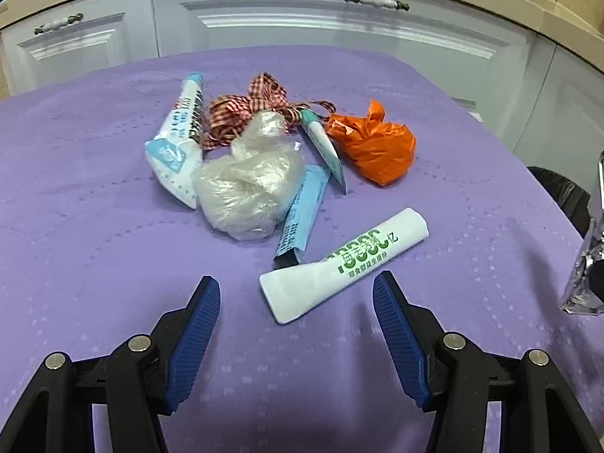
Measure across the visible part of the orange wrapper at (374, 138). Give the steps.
Real size ~ 3.6 cm
Edges: (350, 159), (392, 123)
Apparent size = sqrt((392 - 350)**2 + (159 - 123)**2) = 55 px
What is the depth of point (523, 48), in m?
0.498
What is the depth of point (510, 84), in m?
0.571
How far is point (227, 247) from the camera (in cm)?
15.6
